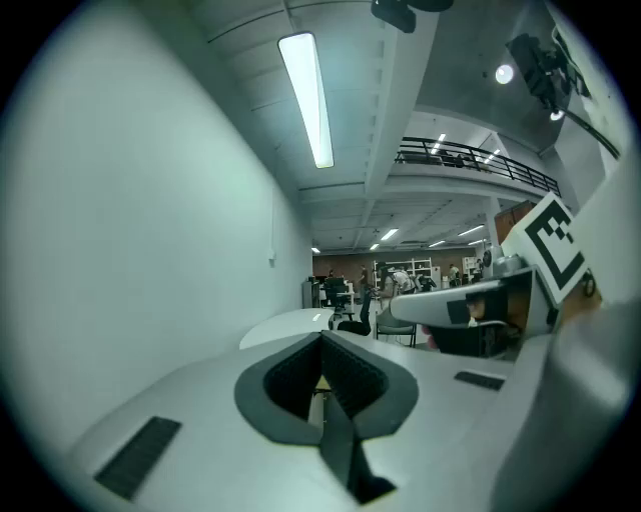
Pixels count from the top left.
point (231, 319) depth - 79 cm
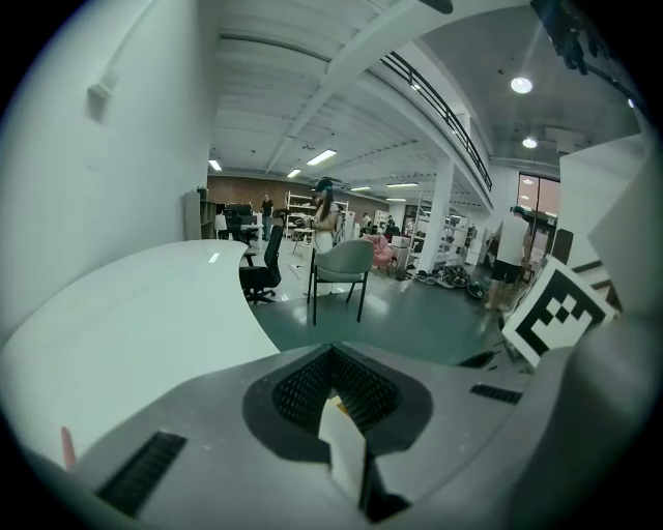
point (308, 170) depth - 499 cm
